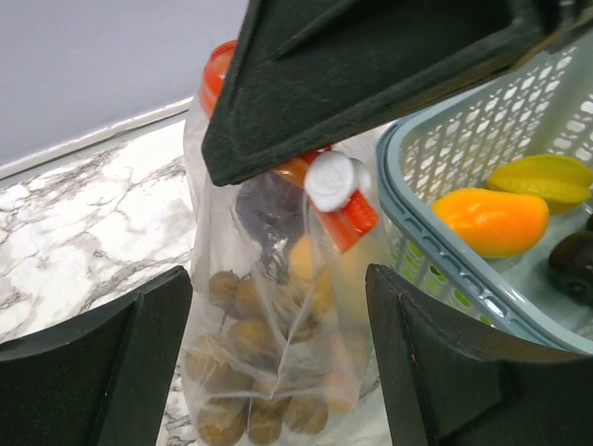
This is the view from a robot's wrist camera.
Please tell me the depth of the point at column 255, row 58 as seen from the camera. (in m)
about 0.10 metres

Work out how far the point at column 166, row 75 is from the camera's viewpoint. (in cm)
about 52 centimetres

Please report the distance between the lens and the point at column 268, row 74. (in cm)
about 9 centimetres

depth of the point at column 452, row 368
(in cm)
about 7 centimetres

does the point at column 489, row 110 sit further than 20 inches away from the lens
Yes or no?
no

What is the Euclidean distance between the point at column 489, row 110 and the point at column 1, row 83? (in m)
about 0.51 metres

